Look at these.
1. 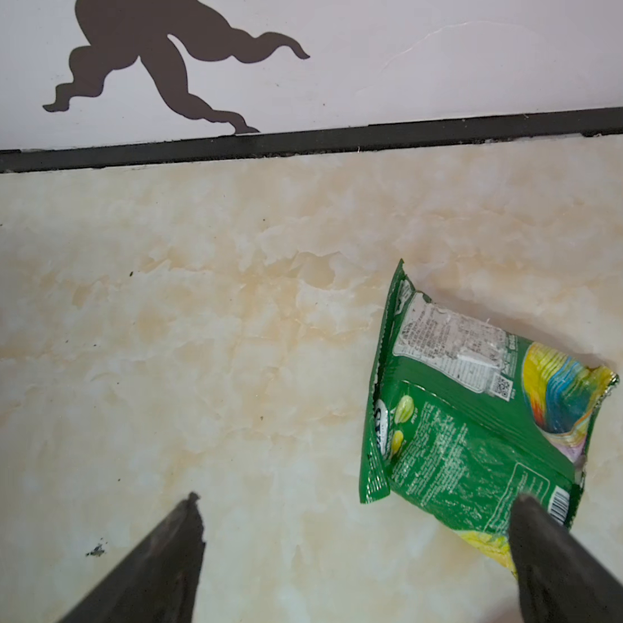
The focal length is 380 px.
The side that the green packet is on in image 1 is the right.
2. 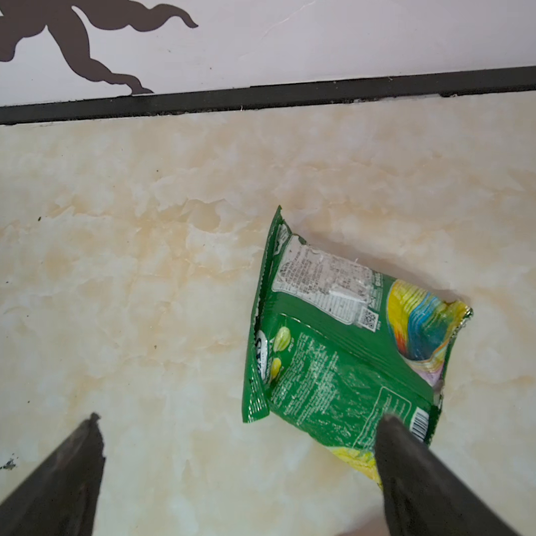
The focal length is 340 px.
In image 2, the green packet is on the right.
